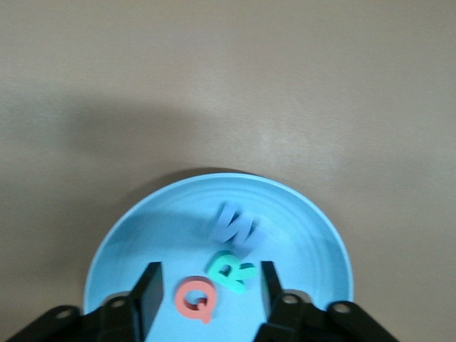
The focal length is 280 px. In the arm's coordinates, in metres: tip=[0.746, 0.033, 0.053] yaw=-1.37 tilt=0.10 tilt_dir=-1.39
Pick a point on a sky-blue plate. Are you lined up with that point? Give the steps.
Sky-blue plate: pixel (127, 246)
Going straight down, the gripper lands at: (208, 241)
Offset right in the picture ≈ -0.059 m
Offset up in the picture ≈ 0.003 m
Picture right, in the arm's axes = (cos(yaw), sin(yaw)) = (cos(-1.37), sin(-1.37)) = (0.199, -0.980)
Picture up, in the arm's axes = (-sin(yaw), cos(yaw)) = (0.980, 0.199)
Move = offset right × picture right + offset up × picture up = -0.059 × (0.199, -0.980) + 0.003 × (0.980, 0.199) = (-0.009, 0.058) m
Goal = tip + move = (0.746, 0.033) + (-0.009, 0.058) = (0.737, 0.091) m
Distance to move = √((-0.009)² + 0.058²) = 0.059 m
Lined up (within 0.02 m)? 0.059 ≥ 0.02, so no
